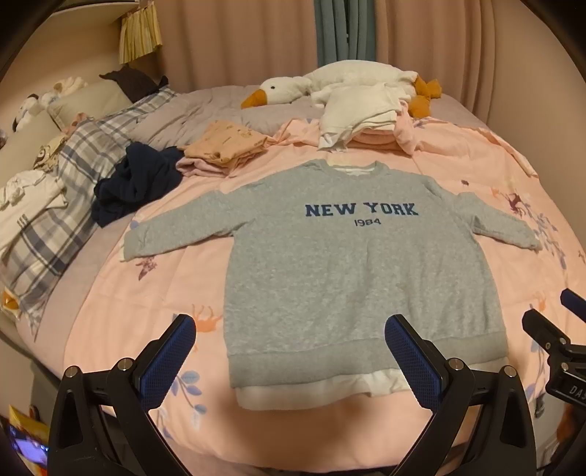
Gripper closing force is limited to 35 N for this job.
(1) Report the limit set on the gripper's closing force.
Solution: 35 N
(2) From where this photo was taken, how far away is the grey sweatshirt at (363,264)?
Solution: roughly 0.318 m
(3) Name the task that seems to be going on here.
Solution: Folding or laying out clothes
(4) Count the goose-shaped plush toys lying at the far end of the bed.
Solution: There is one goose-shaped plush toy.
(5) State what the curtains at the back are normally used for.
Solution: Covering a window and blocking light
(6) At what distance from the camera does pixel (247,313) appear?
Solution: roughly 0.284 m
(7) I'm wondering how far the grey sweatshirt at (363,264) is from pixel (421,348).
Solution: roughly 0.252 m
